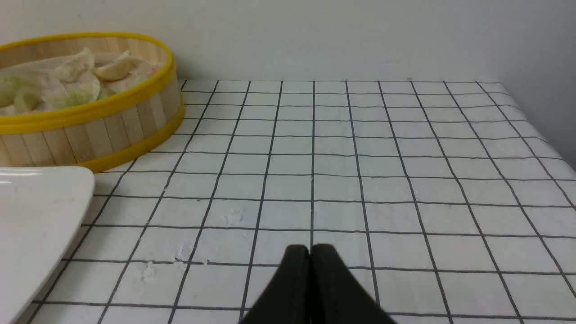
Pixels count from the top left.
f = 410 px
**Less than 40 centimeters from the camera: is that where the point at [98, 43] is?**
No.

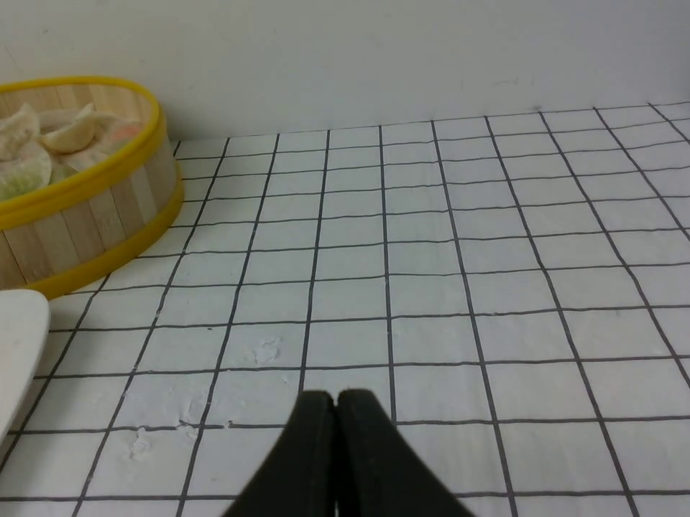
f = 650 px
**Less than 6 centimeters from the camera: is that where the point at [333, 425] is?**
No.

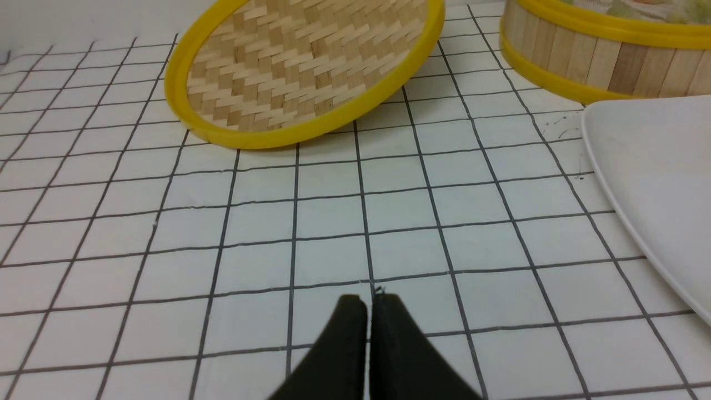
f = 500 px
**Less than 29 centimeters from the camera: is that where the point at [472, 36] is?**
No.

